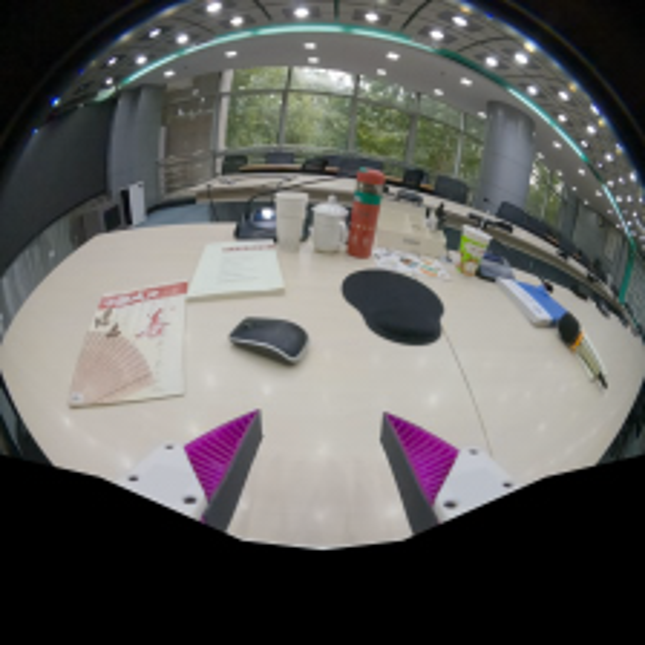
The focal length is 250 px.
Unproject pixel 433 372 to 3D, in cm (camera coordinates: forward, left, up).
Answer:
(33.4, -15.9, -7.3)

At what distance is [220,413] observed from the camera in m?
0.252

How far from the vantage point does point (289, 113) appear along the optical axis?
3.693 meters

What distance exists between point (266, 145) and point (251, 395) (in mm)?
5373

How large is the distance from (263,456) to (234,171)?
496.1cm

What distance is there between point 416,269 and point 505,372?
14.10 inches

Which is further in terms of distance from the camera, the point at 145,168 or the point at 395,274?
the point at 145,168

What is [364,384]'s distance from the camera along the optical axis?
0.309 meters

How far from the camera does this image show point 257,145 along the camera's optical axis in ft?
13.291

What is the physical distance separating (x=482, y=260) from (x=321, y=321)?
58.6cm

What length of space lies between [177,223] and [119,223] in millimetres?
1258

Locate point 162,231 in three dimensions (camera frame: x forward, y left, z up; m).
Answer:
(0.715, 0.565, 0.317)

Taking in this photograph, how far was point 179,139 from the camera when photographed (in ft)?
11.601

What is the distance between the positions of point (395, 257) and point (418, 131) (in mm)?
5516

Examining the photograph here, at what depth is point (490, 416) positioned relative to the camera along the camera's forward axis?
27.2 cm

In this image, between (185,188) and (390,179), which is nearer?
(390,179)

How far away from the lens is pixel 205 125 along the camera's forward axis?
3472 millimetres

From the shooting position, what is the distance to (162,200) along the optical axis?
417.7cm

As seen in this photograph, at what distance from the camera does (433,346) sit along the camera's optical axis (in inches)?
14.87

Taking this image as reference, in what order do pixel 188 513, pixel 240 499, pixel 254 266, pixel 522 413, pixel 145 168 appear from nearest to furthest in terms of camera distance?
pixel 188 513 < pixel 240 499 < pixel 522 413 < pixel 254 266 < pixel 145 168

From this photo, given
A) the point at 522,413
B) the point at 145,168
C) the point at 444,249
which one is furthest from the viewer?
the point at 145,168

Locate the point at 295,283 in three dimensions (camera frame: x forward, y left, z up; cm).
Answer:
(48.5, 5.4, 7.4)

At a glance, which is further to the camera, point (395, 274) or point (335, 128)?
point (335, 128)
